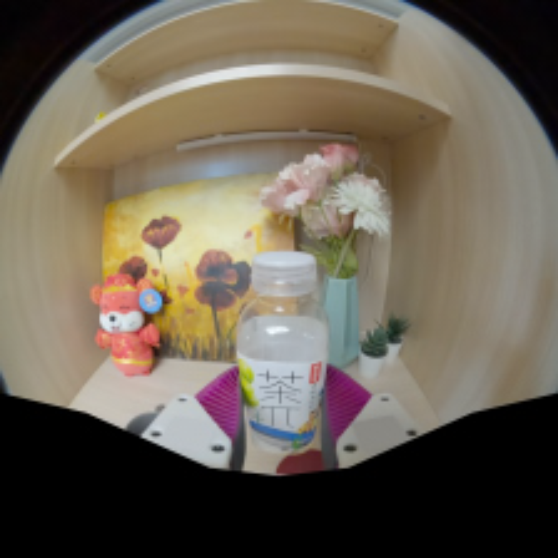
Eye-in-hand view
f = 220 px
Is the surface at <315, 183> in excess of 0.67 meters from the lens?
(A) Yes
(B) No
B

